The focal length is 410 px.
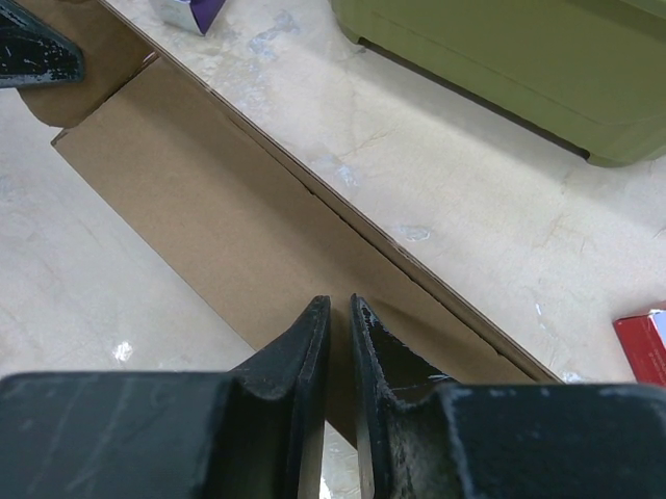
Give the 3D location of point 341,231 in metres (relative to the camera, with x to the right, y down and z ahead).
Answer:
(0.000, -0.009, 0.159)

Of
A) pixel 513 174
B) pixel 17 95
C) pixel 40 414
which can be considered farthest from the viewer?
pixel 17 95

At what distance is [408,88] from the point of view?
14.87 inches

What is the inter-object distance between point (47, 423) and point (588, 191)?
40.3 centimetres

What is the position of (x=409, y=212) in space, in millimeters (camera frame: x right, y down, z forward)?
(58, -37, 348)

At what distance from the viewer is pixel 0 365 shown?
320mm

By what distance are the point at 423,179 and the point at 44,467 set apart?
34.9cm

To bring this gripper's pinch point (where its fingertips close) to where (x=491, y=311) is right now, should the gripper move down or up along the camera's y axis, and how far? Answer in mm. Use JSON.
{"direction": "down", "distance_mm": 27}

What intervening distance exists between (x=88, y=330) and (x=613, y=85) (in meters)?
0.423

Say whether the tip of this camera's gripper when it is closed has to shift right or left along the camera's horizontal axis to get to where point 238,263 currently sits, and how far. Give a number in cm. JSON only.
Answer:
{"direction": "left", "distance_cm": 3.7}

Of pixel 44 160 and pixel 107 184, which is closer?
pixel 107 184

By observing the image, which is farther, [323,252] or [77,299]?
[77,299]

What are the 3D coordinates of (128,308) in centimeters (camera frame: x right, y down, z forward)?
(-17.3, 4.3, 33.1)

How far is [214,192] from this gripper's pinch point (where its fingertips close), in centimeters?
6.6

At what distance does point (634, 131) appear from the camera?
290 mm

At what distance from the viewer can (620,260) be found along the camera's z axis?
0.335 meters

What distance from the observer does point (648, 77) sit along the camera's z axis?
24.6 centimetres

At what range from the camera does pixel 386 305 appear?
151 mm

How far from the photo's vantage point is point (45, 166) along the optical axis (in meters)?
0.363

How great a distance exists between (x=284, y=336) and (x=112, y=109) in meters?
0.133

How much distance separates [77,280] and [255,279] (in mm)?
263

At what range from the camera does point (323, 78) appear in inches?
15.04

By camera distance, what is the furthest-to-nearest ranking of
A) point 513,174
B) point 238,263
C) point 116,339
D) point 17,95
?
point 17,95
point 513,174
point 116,339
point 238,263

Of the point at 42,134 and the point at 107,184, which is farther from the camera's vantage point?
the point at 42,134

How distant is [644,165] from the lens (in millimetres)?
356

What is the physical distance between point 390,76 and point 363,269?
288 mm

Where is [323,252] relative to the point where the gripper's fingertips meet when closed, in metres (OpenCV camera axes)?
(-0.005, -0.019, 0.007)
